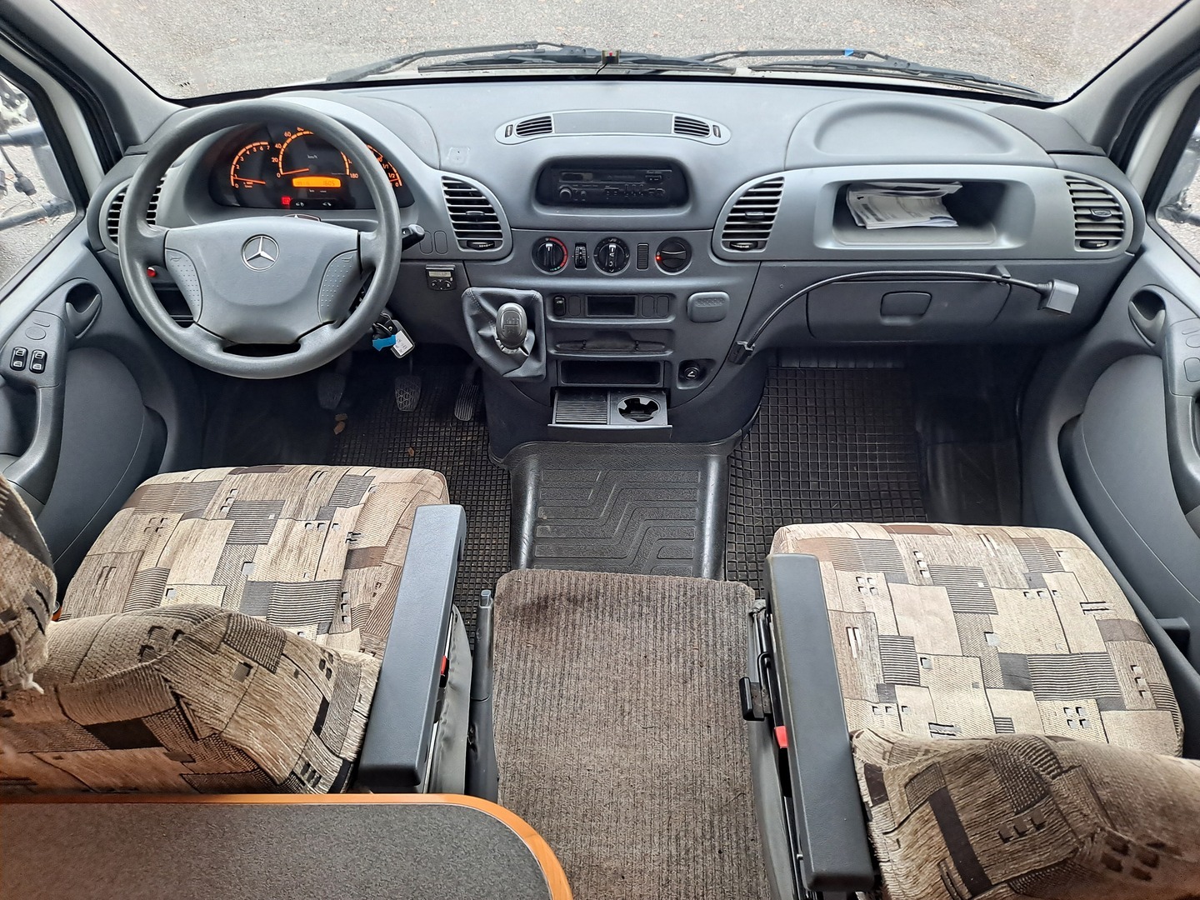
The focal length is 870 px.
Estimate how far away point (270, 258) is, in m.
1.167
